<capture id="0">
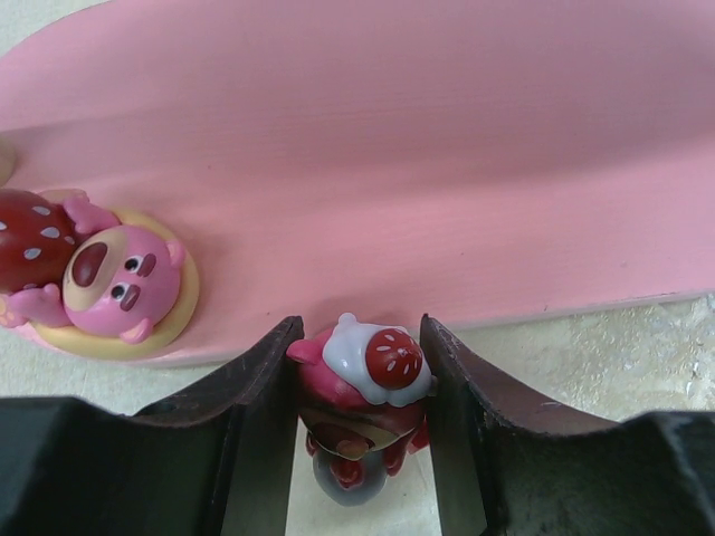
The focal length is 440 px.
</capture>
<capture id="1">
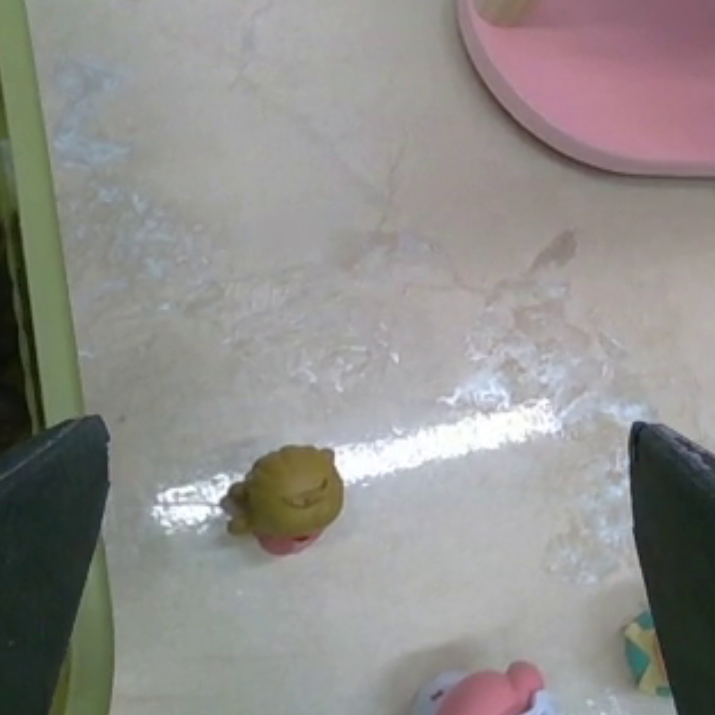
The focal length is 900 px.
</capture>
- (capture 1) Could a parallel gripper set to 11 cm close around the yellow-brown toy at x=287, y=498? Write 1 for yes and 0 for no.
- 1
